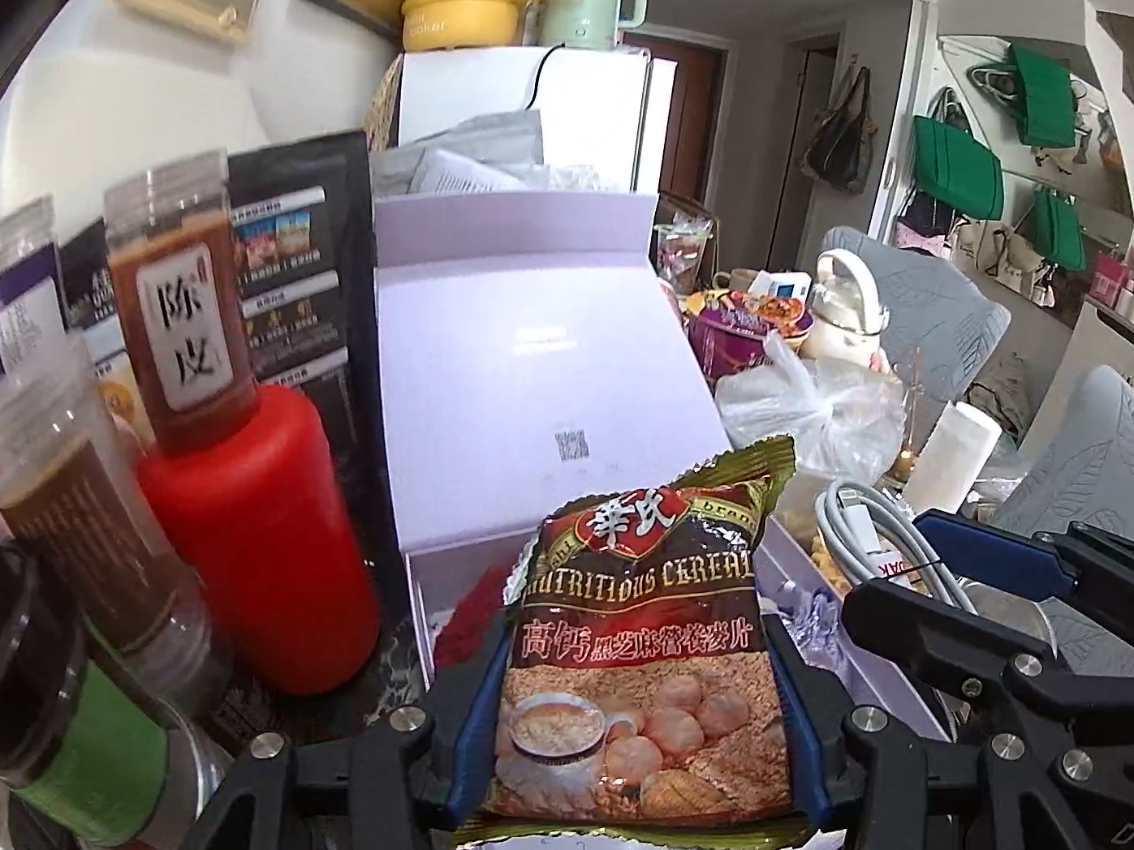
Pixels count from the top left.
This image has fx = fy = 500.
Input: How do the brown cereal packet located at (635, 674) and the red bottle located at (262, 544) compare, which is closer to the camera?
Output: the brown cereal packet
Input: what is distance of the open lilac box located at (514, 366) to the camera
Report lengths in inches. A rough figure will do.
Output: about 12 inches
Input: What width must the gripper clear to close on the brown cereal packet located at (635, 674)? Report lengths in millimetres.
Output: about 48 millimetres
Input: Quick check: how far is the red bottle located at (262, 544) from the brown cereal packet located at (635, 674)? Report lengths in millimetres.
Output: about 170 millimetres
